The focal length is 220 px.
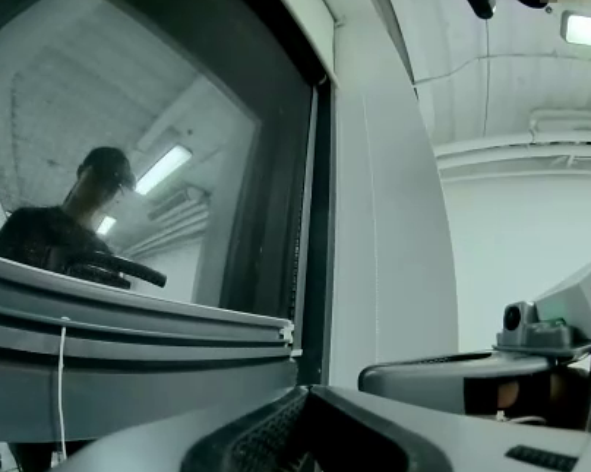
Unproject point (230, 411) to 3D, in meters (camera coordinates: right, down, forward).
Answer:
(-0.027, 0.067, 0.067)

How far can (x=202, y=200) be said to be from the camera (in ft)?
0.97

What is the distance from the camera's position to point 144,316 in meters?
0.18

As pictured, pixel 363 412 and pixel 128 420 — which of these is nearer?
pixel 363 412

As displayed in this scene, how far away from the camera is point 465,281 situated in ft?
4.91

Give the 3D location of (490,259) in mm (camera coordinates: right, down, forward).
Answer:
(1617, 126, 1449)

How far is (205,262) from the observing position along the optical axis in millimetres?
279

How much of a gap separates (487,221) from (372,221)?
1.91m

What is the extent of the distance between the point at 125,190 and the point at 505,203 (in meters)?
2.47

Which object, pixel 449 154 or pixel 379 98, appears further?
pixel 449 154

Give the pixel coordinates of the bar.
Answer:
(60, 330)

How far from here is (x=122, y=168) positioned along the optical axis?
8.45 inches

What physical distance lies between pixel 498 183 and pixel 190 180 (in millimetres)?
2484

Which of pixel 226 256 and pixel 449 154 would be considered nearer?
pixel 226 256

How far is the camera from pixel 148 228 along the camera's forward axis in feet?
0.75

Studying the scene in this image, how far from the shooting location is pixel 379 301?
369mm

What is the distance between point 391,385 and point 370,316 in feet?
0.98

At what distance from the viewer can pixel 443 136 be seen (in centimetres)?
168.6
